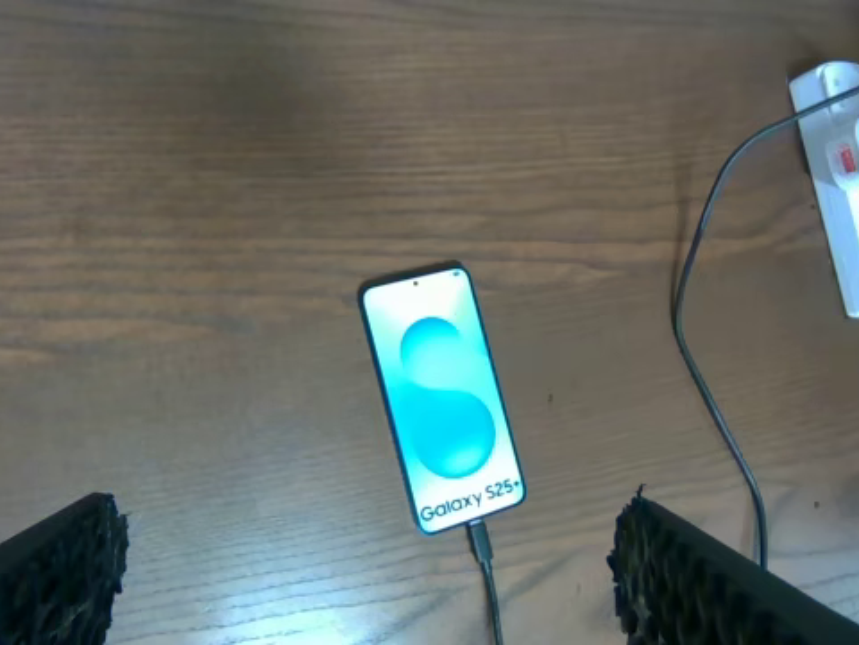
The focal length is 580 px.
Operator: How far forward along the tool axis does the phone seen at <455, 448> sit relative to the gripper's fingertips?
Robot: ~8.8 inches.
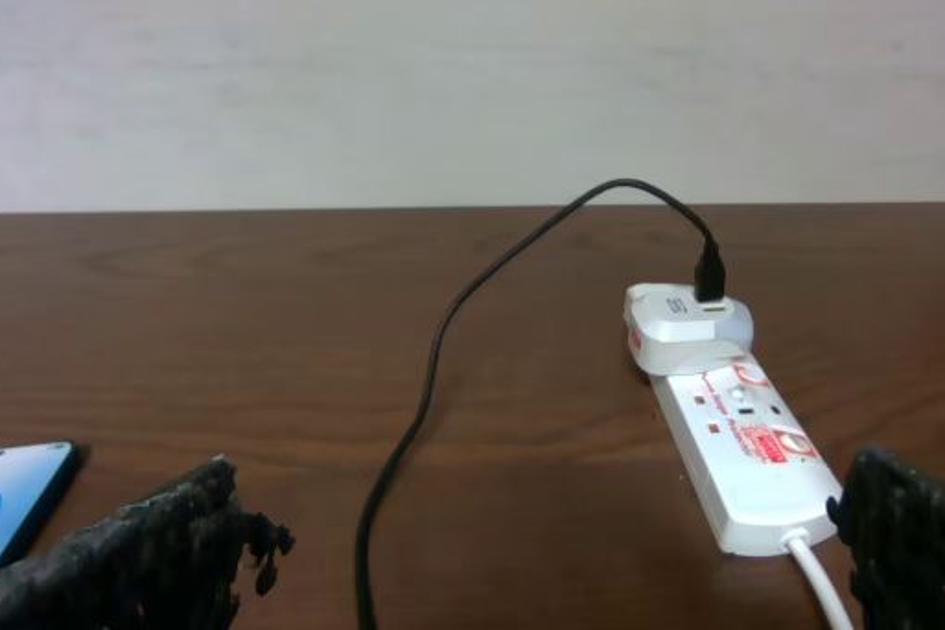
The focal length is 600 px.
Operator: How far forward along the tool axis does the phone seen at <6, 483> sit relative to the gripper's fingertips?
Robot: ~6.2 inches.
